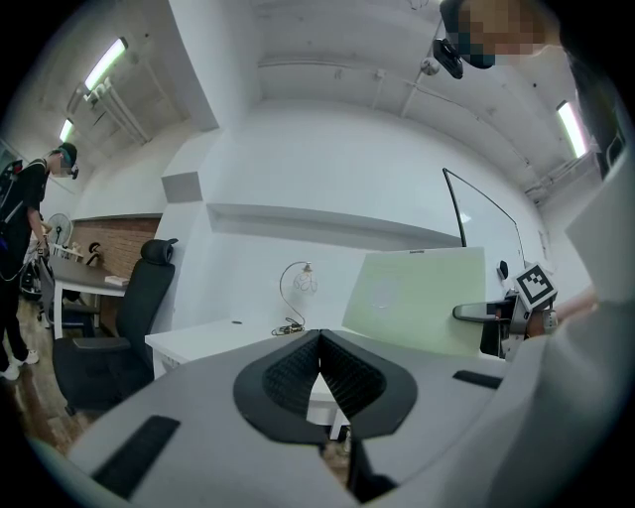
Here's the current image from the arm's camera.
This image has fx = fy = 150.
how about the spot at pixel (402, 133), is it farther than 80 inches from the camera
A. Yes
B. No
B.

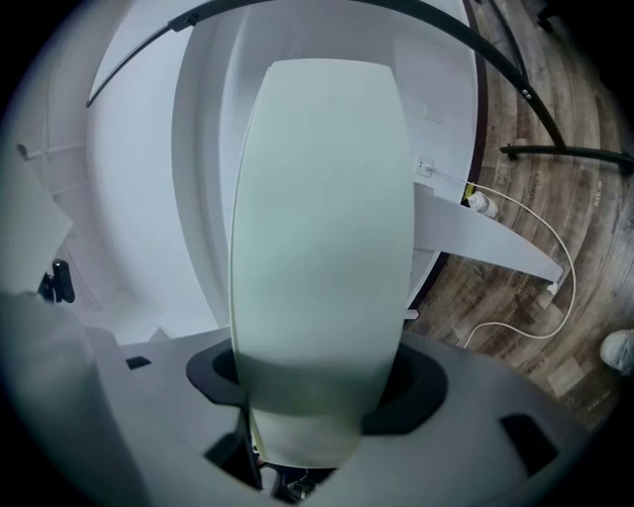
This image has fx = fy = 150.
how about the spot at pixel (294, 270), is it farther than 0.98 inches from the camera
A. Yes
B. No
A.

